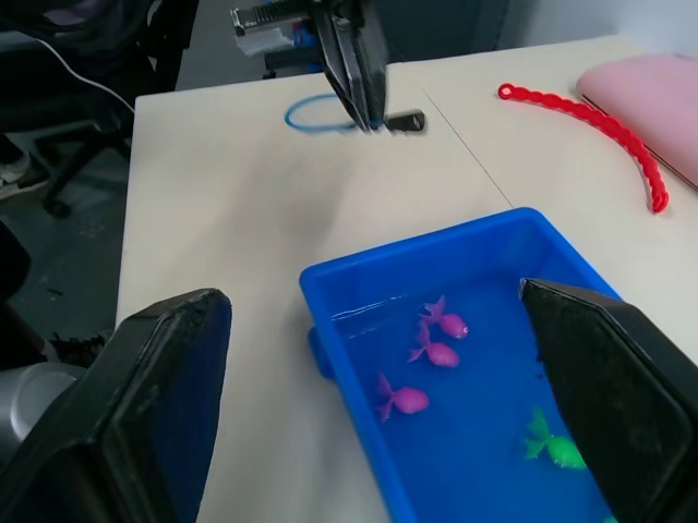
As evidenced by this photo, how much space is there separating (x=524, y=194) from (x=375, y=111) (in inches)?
12.33

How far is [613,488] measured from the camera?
69 mm

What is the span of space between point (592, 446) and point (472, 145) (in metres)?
0.488

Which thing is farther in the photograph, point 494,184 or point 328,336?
point 494,184

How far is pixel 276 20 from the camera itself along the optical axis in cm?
21.1

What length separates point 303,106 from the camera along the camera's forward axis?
560mm

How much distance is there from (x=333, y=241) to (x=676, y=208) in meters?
0.369

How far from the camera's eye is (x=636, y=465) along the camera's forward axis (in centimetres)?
6.3

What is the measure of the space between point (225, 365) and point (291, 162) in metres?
0.416

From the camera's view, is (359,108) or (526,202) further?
(526,202)

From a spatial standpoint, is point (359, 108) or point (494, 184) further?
point (494, 184)

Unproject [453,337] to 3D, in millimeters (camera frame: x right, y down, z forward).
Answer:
(79, 61, 326)

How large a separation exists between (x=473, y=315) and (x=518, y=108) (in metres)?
0.367

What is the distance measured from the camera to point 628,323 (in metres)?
0.069

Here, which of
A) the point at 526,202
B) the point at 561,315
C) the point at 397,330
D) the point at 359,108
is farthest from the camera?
the point at 526,202

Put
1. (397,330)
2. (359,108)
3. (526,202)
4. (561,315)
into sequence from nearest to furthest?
(561,315) → (359,108) → (397,330) → (526,202)

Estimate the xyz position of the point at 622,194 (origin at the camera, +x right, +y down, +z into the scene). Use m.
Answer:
(0.303, -0.070, 0.472)

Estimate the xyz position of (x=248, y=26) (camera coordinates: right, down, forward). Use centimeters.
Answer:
(-5.0, -11.5, 21.2)

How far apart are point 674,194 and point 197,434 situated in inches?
22.04

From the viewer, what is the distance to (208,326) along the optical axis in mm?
82

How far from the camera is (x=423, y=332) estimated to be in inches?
12.94

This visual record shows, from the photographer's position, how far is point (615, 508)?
6.8 centimetres

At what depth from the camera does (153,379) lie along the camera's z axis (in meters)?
0.060
